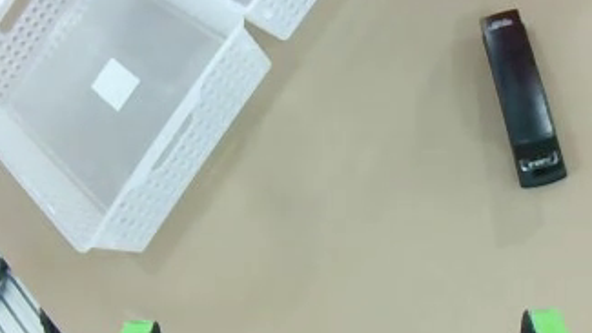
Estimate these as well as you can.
The stapler is roughly 30 mm across.
